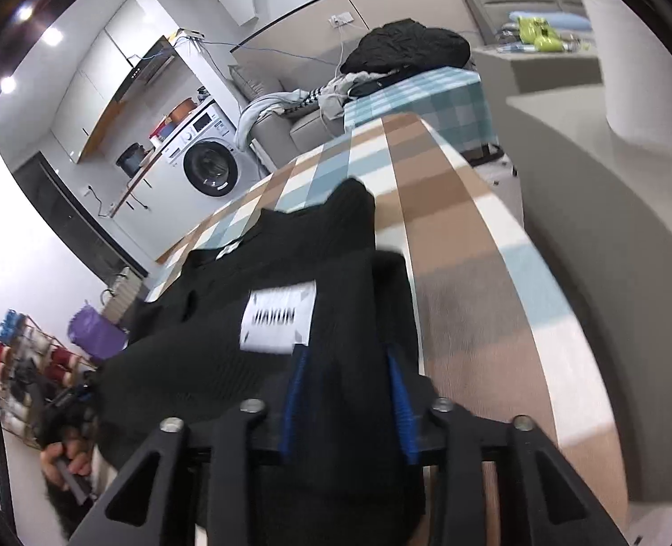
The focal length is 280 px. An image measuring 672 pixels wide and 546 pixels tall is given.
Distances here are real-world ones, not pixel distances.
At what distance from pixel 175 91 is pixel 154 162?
2.542ft

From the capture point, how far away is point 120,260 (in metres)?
2.71

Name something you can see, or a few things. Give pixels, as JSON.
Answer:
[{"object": "white label", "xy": [278, 320]}]

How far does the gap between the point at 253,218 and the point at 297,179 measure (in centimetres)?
11.0

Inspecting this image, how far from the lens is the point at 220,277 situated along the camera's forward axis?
0.35m

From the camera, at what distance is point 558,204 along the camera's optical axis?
190mm

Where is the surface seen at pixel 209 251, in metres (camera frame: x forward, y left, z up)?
(0.453, 0.226, 0.039)

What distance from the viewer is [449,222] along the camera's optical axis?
0.708ft

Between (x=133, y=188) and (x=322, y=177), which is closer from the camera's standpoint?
(x=322, y=177)

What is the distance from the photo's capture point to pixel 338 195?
0.832 ft

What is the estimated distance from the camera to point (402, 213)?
257 millimetres

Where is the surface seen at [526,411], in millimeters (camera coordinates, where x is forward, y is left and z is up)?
(99, -94, -67)

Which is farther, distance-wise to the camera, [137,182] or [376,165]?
[137,182]

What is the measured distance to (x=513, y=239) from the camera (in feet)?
0.56

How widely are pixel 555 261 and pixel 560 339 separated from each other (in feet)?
0.61

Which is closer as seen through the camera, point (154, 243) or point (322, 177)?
point (322, 177)

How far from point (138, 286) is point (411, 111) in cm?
186.5

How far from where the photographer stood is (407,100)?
891 millimetres
